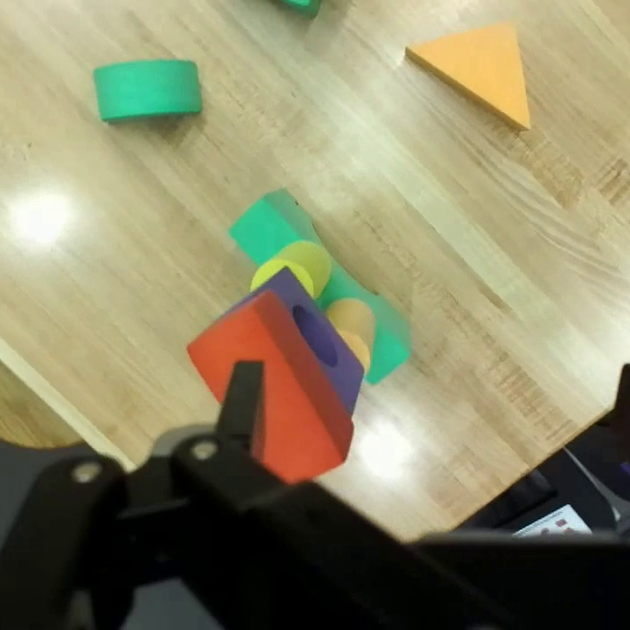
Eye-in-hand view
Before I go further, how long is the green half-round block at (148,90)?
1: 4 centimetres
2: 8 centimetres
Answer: 2
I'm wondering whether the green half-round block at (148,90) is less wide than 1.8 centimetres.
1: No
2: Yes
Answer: 1
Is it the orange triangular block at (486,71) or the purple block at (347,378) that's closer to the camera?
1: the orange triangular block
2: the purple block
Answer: 2
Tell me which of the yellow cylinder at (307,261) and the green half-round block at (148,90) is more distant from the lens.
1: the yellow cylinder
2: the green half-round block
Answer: 2
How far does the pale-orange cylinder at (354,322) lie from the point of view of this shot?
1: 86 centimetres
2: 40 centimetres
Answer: 2
